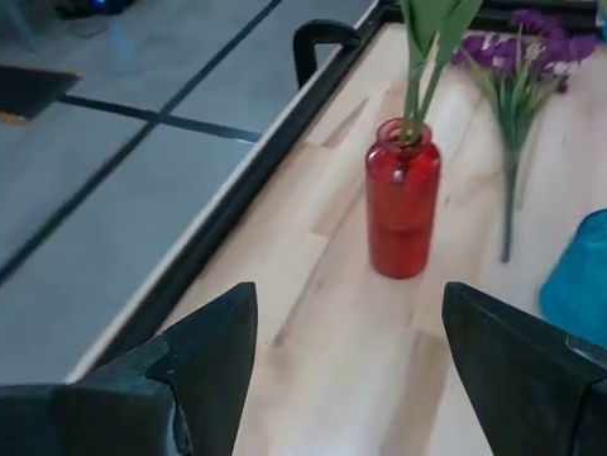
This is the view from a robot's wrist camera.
The camera sees the small red vase at <402, 196> at a depth of 0.9 feet.
The range from the camera to the spot at <283, 67> is 7.5 feet.
The estimated depth of the spot at <555, 37> from the camera is 1.5 feet.
Along the camera's viewing axis, the spot at <180, 80> is 7.7 feet out.
The distance between the camera and the spot at <521, 405> comes out to 0.2 feet.
